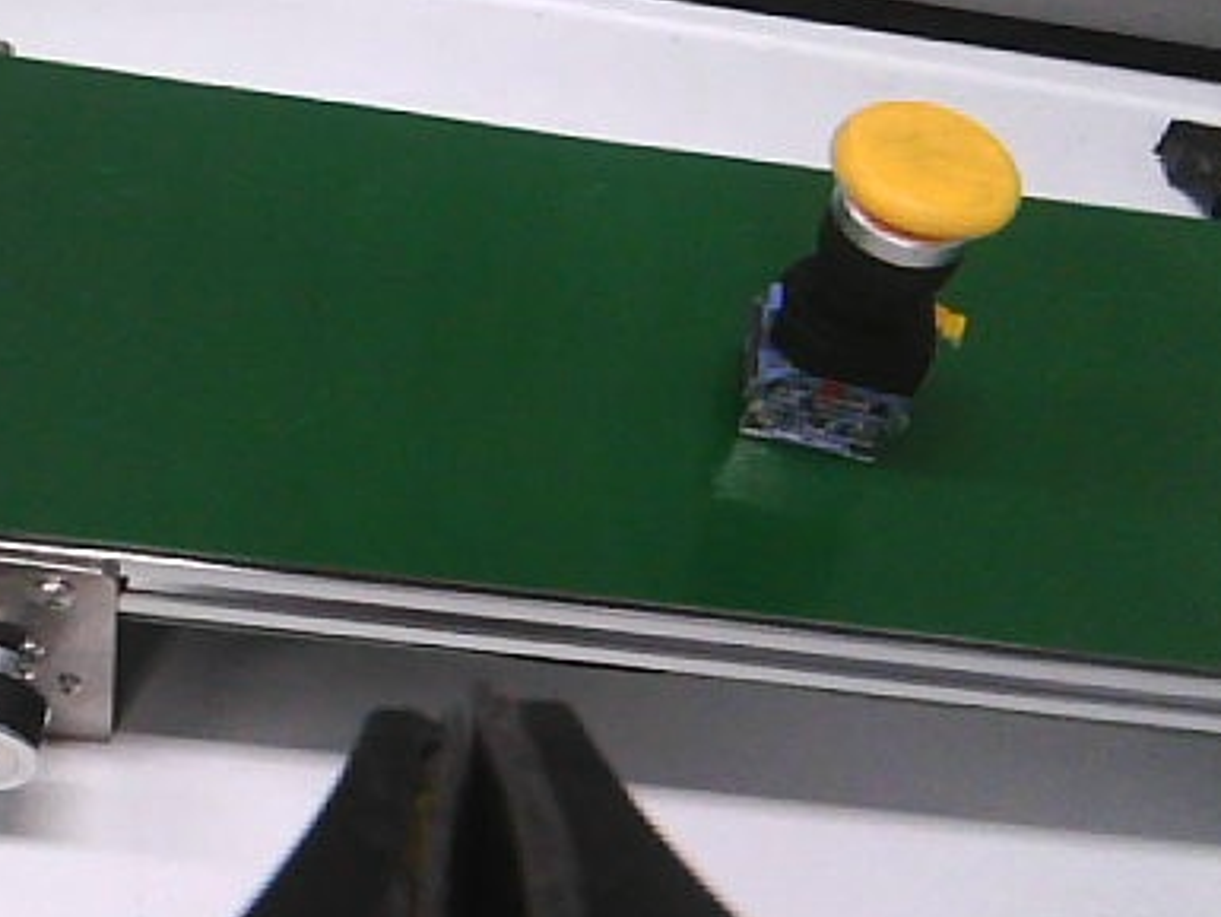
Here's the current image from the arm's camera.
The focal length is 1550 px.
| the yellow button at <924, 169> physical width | 1.4 inches |
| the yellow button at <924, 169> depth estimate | 11.9 inches |
